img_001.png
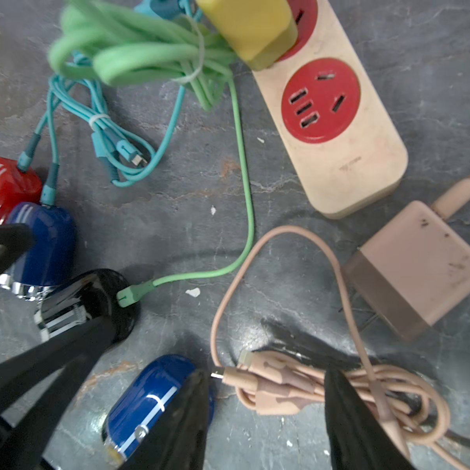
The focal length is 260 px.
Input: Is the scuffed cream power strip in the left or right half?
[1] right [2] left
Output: [1]
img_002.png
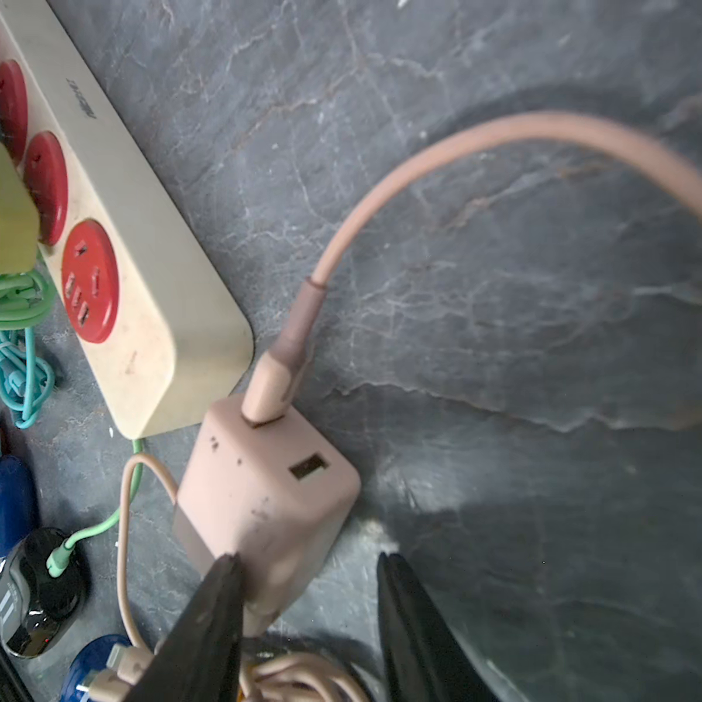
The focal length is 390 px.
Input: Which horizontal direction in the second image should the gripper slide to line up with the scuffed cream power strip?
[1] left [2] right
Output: [1]
